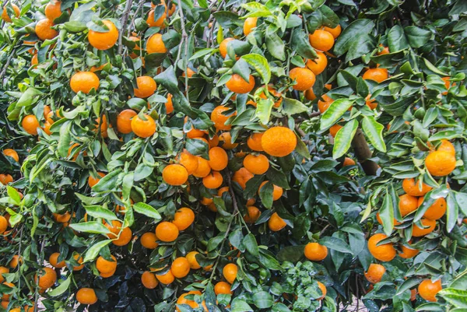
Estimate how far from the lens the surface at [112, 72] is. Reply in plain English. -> The surface at [112, 72] is at a depth of 1.45 meters.
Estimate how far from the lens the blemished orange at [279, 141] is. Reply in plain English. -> The blemished orange at [279, 141] is at a depth of 1.28 meters.
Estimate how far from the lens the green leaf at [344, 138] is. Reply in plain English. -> The green leaf at [344, 138] is at a depth of 1.23 meters.
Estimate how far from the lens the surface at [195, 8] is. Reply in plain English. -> The surface at [195, 8] is at a depth of 1.61 meters.
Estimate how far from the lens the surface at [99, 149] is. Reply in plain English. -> The surface at [99, 149] is at a depth of 1.48 meters.
